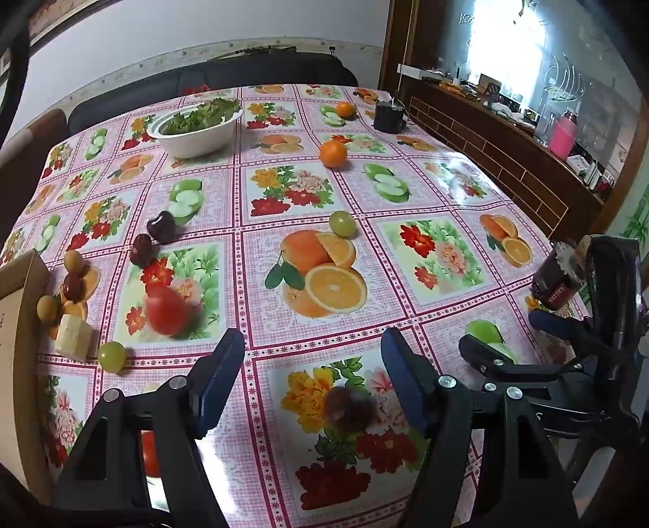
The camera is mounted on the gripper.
The camera is separated from the spot at [306, 386] by 15.7 cm.
The spot at [110, 155] sits 34.9 cm from the camera.
From the lens, the spot at [314, 364] is about 16.8 cm away.
The range from the camera to the spot at [325, 313] is 19.8 cm.
From the lens, the spot at [289, 288] is about 21.2 cm away.
From the lens, the spot at [276, 354] is about 17.1 cm away.
